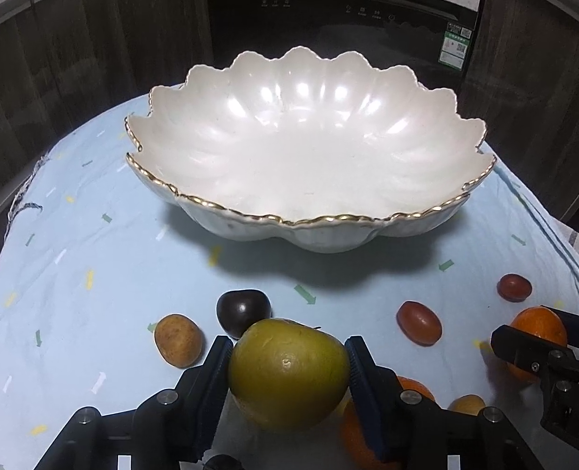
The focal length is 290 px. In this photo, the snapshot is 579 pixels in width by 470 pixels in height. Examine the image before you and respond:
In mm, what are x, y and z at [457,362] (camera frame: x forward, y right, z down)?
(134, 99, 71)

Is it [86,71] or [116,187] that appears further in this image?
[86,71]

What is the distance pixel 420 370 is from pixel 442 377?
1.5 cm

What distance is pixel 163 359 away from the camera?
0.138 metres

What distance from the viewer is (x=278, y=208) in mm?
202

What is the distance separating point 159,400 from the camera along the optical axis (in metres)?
0.066

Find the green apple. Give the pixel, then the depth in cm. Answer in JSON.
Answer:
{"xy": [288, 373], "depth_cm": 8.4}

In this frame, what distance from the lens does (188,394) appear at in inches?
2.82

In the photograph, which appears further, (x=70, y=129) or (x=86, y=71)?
(x=70, y=129)

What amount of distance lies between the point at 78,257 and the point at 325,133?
9.77 inches

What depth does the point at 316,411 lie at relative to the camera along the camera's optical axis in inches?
3.30

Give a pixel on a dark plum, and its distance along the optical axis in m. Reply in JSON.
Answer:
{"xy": [243, 310], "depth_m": 0.138}

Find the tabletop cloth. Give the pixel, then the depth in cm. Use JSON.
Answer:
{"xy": [56, 279], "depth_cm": 16.7}

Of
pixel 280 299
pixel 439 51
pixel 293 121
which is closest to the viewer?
pixel 280 299

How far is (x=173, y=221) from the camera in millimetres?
204

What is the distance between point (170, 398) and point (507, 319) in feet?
0.662

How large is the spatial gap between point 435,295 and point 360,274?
5.2cm

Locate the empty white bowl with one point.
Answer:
(305,214)

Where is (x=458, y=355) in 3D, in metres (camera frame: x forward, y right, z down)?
(0.137, 0.101, 0.068)

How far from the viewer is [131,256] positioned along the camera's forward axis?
183 millimetres

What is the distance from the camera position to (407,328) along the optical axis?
14.3 centimetres
